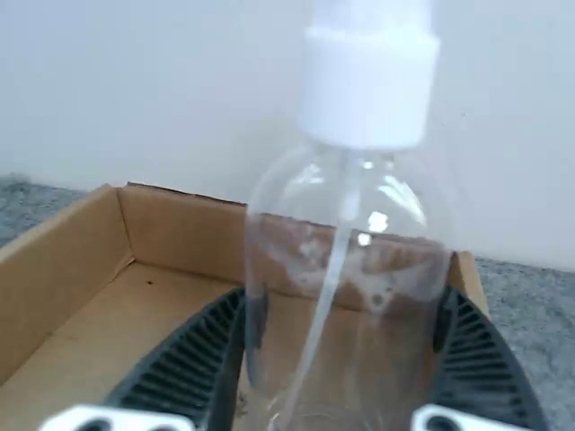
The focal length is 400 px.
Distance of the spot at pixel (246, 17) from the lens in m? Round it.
0.19
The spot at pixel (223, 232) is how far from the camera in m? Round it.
0.18
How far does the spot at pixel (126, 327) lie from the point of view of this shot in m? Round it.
0.16
